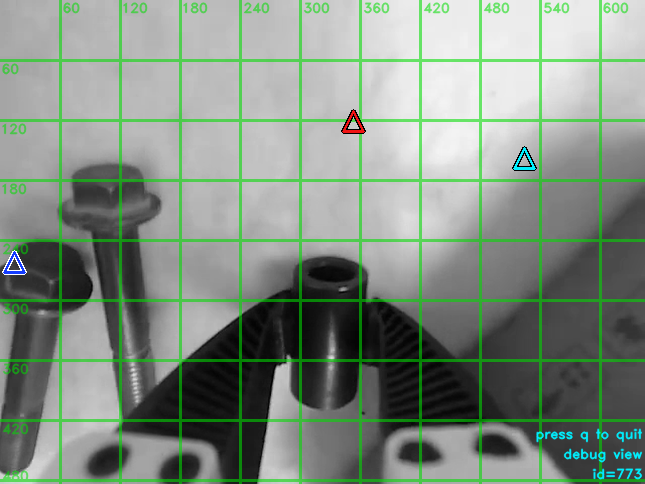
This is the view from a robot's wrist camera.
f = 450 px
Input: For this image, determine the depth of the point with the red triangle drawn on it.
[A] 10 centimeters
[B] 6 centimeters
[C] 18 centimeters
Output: A
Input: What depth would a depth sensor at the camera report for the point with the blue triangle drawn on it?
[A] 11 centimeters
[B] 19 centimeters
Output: A
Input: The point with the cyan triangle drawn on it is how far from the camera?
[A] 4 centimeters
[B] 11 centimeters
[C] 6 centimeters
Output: B
